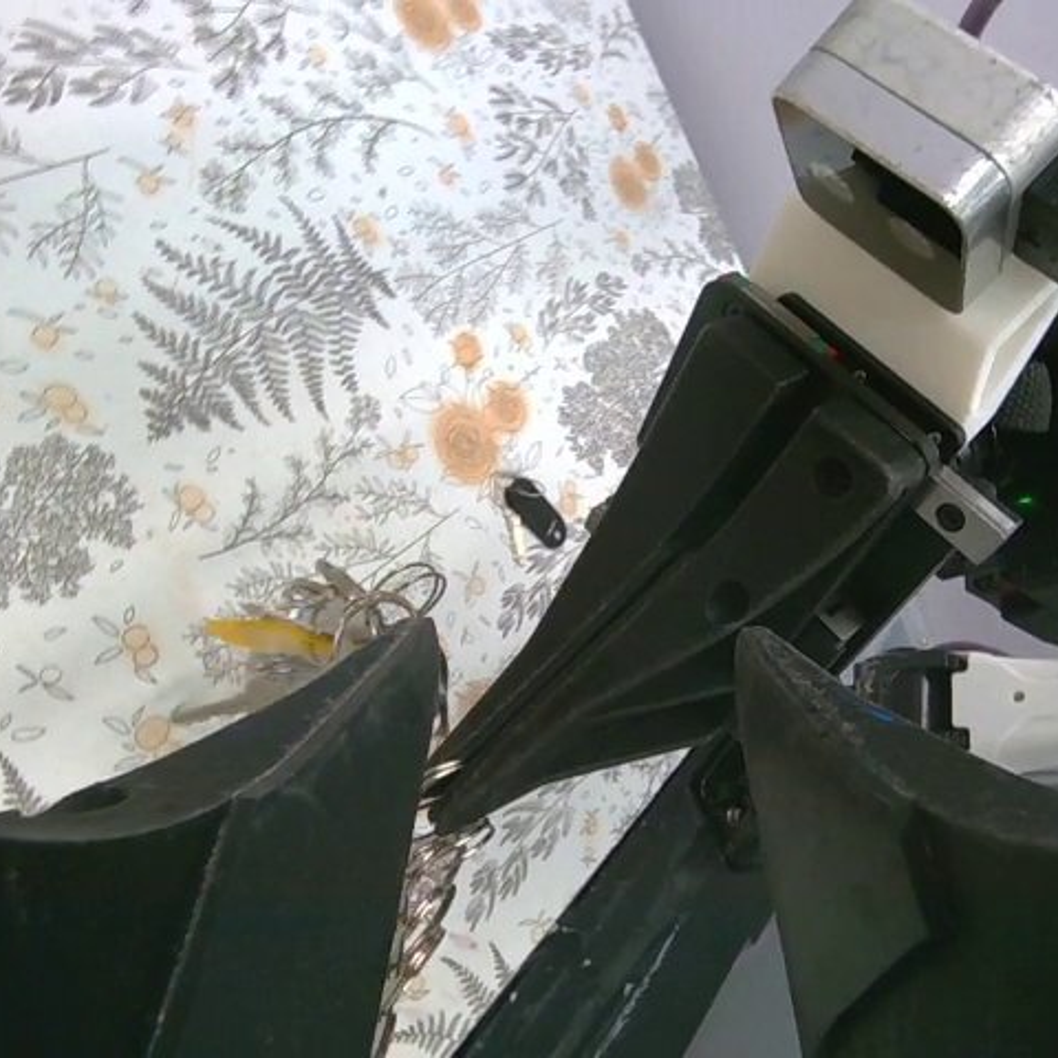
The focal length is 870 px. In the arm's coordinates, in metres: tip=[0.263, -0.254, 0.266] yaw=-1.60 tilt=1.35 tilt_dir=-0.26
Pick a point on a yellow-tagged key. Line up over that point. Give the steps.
Yellow-tagged key: pixel (252, 633)
Spot straight below the gripper: (92, 755)
Gap right in the image ≈ 0.050 m
Gap up in the image ≈ 0.054 m
Image right, in the arm's axes = (cos(yaw), sin(yaw)) = (cos(-1.60), sin(-1.60)) = (-0.029, -1.000)
Image up, in the arm's axes = (-sin(yaw), cos(yaw)) = (1.000, -0.029)
Move = gap right × image right + gap up × image up = 0.050 × (-0.029, -1.000) + 0.054 × (1.000, -0.029) = (0.053, -0.052) m
New position = tip + move = (0.263, -0.254) + (0.053, -0.052) = (0.316, -0.306) m
Length of the move = √(0.053² + (-0.052)²) = 0.074 m
Lined up before moving (within 0.02 m)? 0.074 ≥ 0.02, so no
